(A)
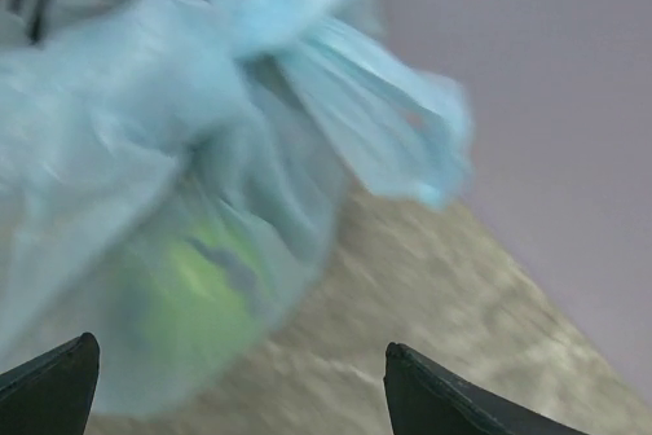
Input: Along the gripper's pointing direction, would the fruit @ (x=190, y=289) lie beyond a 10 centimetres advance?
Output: No
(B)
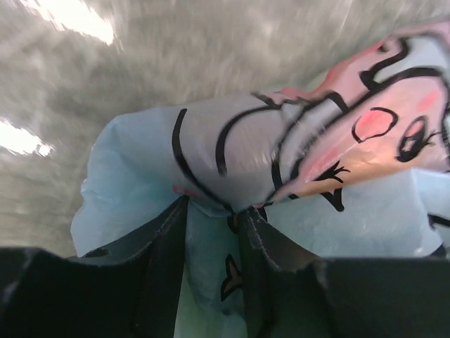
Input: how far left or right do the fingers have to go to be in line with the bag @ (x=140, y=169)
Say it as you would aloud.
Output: Left: three centimetres
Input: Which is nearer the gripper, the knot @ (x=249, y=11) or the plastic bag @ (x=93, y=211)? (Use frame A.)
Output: The plastic bag
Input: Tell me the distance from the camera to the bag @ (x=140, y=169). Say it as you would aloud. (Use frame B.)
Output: Thirteen centimetres
